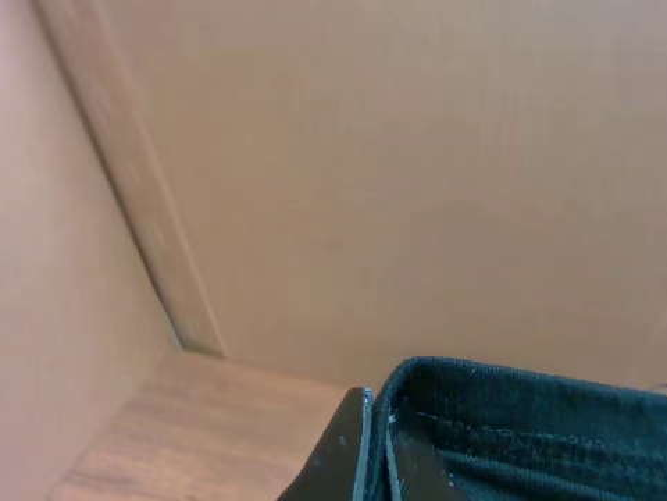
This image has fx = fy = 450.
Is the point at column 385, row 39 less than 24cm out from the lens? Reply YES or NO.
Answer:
NO.
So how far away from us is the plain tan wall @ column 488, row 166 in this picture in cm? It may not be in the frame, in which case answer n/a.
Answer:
The plain tan wall @ column 488, row 166 is at a depth of 49.7cm.
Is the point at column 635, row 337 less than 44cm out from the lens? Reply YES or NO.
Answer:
NO.
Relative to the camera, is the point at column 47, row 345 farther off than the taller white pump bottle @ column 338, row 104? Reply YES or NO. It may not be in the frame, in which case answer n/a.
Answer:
n/a
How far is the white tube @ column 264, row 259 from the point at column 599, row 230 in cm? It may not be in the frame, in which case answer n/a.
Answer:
n/a
